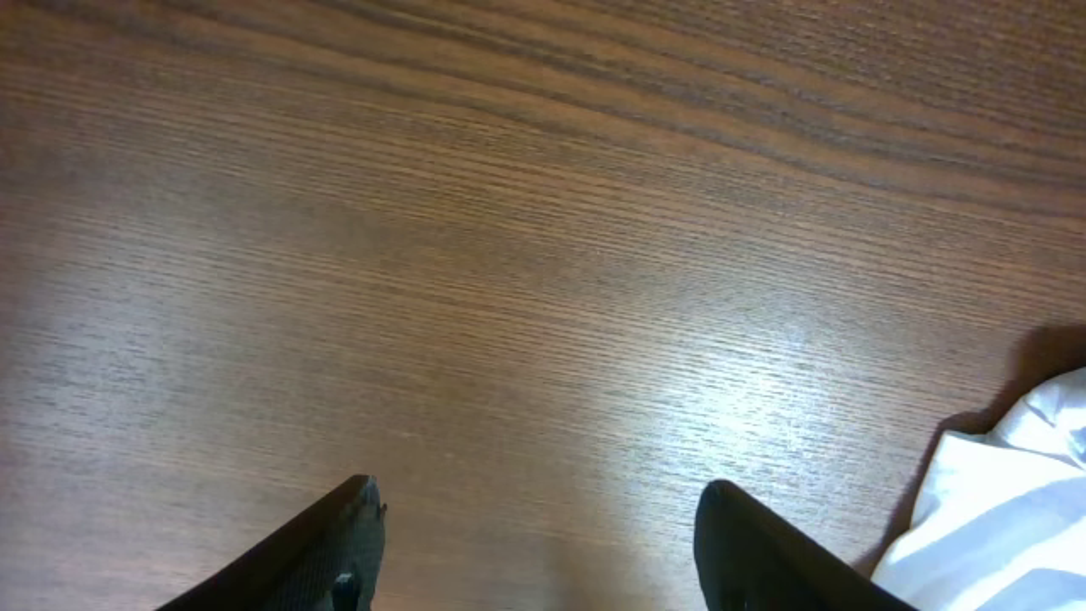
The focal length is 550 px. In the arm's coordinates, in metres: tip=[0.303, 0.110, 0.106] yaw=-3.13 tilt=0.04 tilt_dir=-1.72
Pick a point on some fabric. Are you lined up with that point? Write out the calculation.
Fabric: pixel (990, 552)
Going straight down, the gripper lands at: (538, 276)
Error right in the image ≈ 0.192 m
Error up in the image ≈ -0.115 m
Image right, in the arm's axes = (cos(yaw), sin(yaw)) = (cos(-3.13), sin(-3.13)) = (-1.000, -0.012)
Image up, in the arm's axes = (-sin(yaw), cos(yaw)) = (0.012, -1.000)
Move = error right × image right + error up × image up = 0.192 × (-1.000, -0.012) + (-0.115) × (0.012, -1.000) = (-0.193, 0.113) m
Target = tip + move = (0.303, 0.110) + (-0.193, 0.113) = (0.110, 0.223) m
Distance to move = √((-0.193)² + 0.113²) = 0.224 m
Lined up (within 0.02 m)? 0.224 ≥ 0.02, so no
